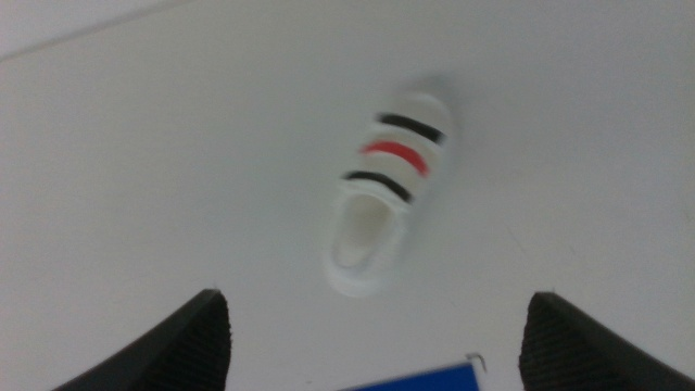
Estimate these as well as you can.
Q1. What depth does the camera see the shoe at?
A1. approx. 0.292 meters

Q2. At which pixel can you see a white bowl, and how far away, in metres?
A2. I can't find the white bowl in this picture.

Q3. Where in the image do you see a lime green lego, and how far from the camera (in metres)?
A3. The camera can't see the lime green lego from here.

